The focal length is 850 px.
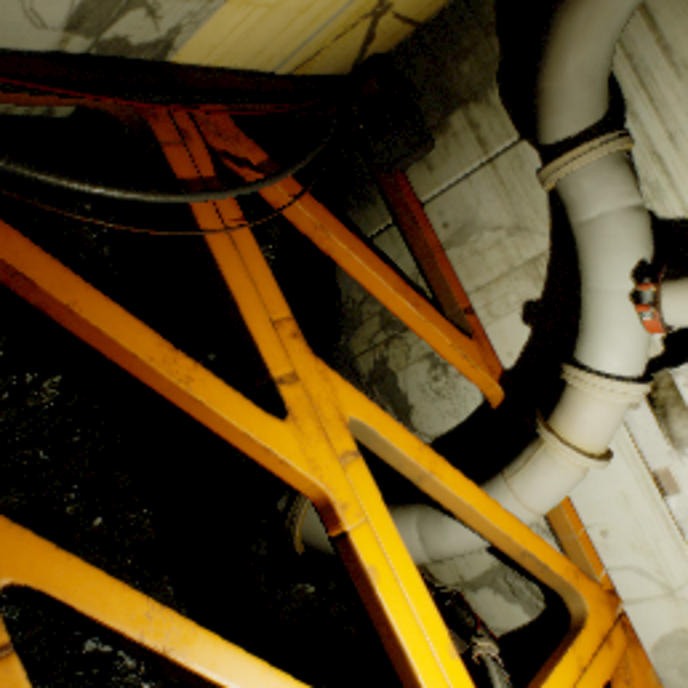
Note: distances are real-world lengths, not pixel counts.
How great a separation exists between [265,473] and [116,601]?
10.5ft

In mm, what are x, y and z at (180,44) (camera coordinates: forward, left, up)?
(5150, 985, 1794)

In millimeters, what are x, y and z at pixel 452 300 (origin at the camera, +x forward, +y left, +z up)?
(6743, -852, 338)

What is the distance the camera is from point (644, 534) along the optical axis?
6.43 m

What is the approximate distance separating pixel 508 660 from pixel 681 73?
15.3ft

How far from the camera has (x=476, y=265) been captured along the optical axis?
6768mm

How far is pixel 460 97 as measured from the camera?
6.57 metres

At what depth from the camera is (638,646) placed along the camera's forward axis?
652 cm

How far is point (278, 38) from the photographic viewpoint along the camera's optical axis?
5689 mm

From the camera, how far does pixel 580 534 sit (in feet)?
21.6

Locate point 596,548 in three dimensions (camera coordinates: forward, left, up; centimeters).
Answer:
(667, -197, -161)

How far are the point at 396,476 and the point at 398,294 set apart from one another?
213 cm

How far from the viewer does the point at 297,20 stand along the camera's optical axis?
5.57m

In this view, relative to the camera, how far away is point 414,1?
6132mm

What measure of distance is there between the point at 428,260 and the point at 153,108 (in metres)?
2.69

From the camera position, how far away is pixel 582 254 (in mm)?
5622

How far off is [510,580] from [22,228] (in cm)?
483
